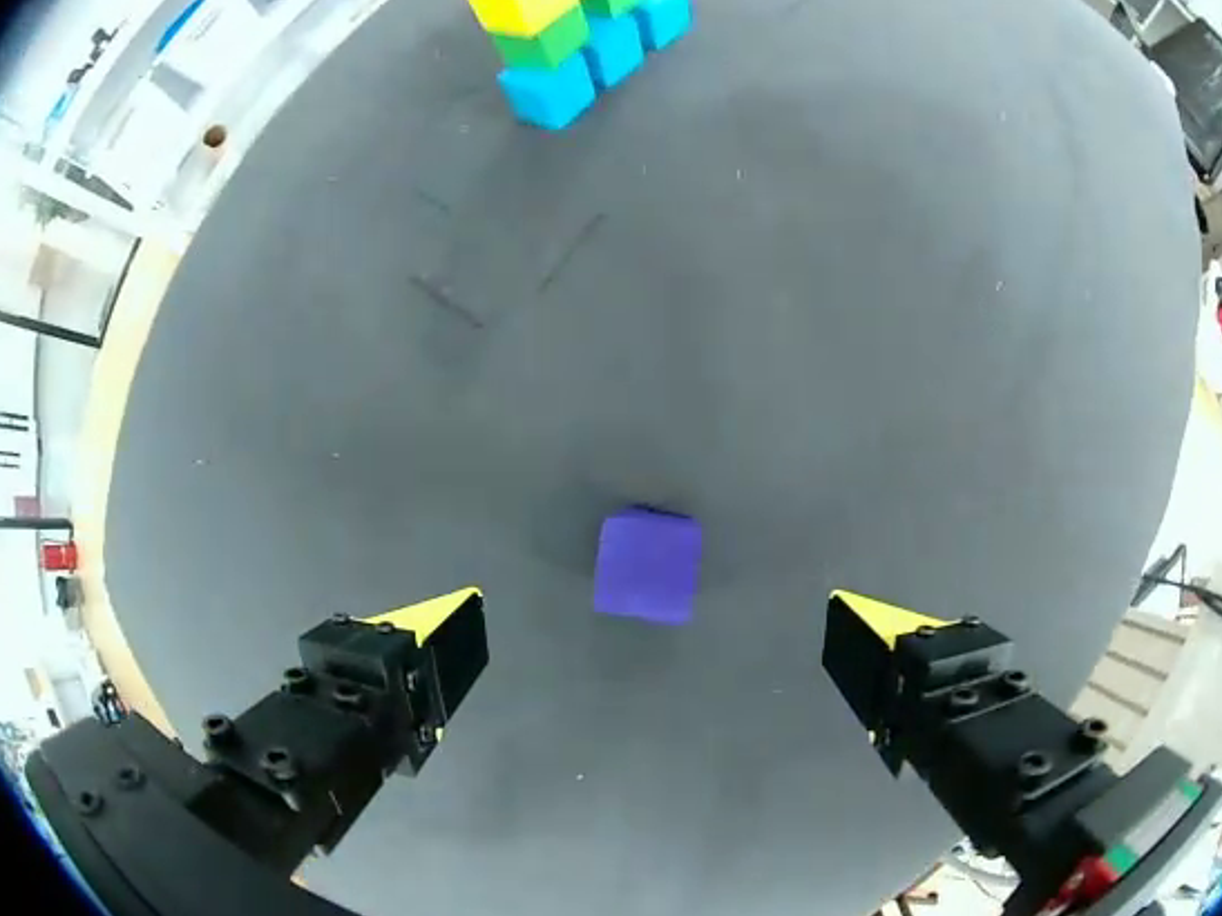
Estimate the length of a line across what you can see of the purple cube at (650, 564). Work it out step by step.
Physical size ~ 3.1 cm
Opposite edges: (597, 556), (700, 573)
Apparent size = sqrt((700 - 597)**2 + (573 - 556)**2) = 104 px
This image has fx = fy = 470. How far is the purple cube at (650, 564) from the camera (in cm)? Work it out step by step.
Distance from the camera = focal length * physical size / apparent size = 470 * 3.1 / 104 = 14.0 cm
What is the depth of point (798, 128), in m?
0.18
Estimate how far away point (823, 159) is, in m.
0.17
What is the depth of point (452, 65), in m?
0.21
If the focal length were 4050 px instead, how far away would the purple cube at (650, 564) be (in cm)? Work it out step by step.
Distance from the camera = focal length * physical size / apparent size = 4050 * 3.1 / 104 = 120.7 cm
